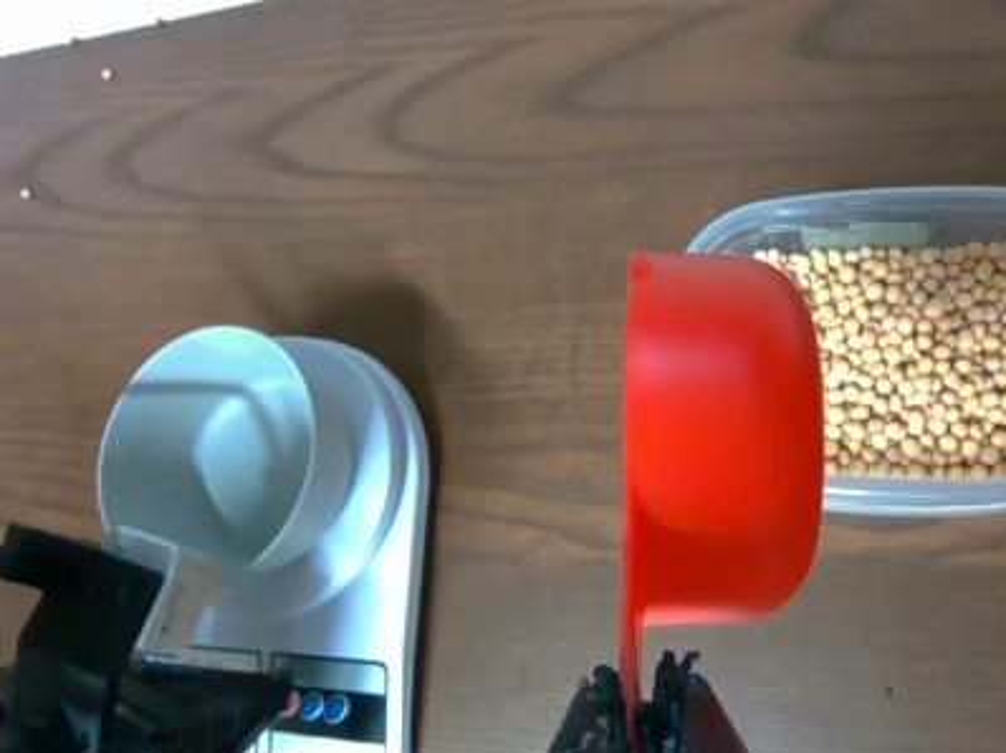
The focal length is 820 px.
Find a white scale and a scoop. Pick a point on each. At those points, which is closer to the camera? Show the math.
White scale: pixel (314, 620), depth: about 39.9 cm
Scoop: pixel (719, 362), depth: about 10.1 cm
Compare the depths: 10.1 < 39.9
Answer: scoop
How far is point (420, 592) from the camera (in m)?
0.41
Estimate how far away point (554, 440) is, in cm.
40.5
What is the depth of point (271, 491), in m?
0.40
